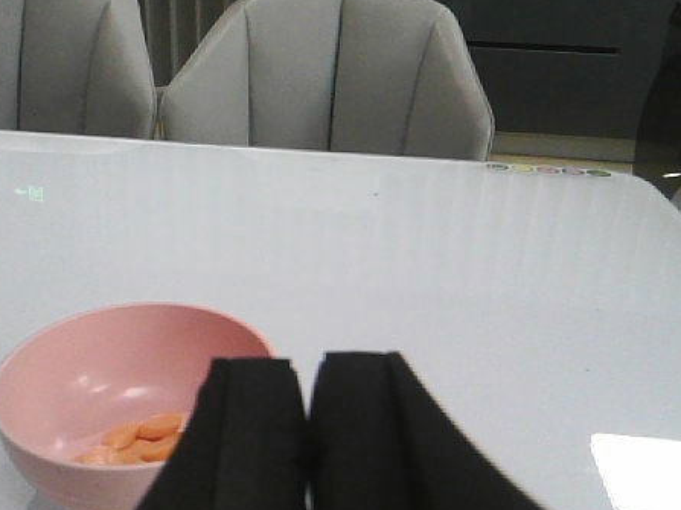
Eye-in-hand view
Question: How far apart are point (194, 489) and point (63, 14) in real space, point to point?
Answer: Around 119.0 cm.

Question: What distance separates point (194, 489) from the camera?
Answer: Around 8.2 cm.

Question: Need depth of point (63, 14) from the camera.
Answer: Around 112.4 cm.

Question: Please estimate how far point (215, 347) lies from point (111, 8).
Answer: Around 86.7 cm.

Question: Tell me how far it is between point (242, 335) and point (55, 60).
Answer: Around 89.8 cm.

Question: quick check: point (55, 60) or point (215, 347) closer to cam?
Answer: Point (215, 347).

